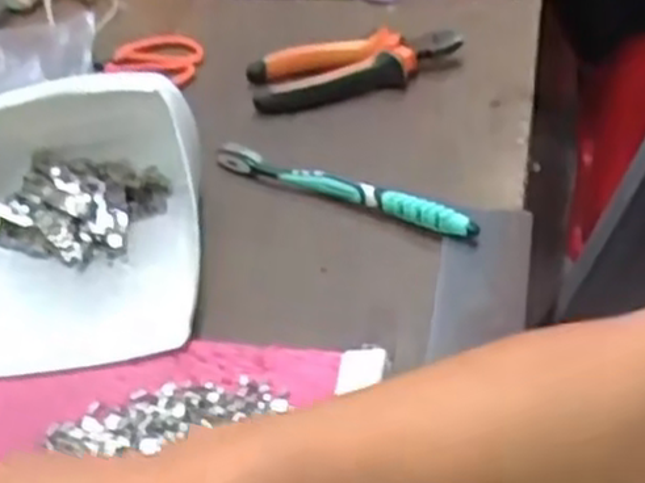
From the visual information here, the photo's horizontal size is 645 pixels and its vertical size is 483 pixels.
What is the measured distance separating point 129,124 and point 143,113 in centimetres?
1.9

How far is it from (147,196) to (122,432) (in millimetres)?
183

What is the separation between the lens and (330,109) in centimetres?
65.7

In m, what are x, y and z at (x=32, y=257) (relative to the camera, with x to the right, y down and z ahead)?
(-0.179, 0.010, 0.576)

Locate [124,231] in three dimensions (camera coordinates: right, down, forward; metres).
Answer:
(-0.122, -0.006, 0.578)

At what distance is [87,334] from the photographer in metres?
0.534

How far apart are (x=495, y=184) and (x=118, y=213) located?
0.780 ft

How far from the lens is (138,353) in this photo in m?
0.509

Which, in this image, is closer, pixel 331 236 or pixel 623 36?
pixel 331 236

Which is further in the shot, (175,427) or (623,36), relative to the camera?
(623,36)

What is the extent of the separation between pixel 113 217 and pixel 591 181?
1.050m

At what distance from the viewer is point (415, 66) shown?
674 millimetres

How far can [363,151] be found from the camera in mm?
622

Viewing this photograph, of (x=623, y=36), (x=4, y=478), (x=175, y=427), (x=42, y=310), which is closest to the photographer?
(x=4, y=478)

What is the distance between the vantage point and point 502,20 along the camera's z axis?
2.427ft

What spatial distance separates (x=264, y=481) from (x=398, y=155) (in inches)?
12.61

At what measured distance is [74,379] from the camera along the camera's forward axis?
1.653 ft

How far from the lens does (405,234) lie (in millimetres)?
571

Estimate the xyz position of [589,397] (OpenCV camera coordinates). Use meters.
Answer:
(0.096, 0.056, 0.348)

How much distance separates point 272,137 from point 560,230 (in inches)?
39.10

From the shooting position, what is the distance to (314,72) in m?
0.688

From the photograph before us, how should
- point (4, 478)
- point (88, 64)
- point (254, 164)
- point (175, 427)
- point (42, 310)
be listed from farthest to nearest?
point (88, 64)
point (254, 164)
point (42, 310)
point (175, 427)
point (4, 478)
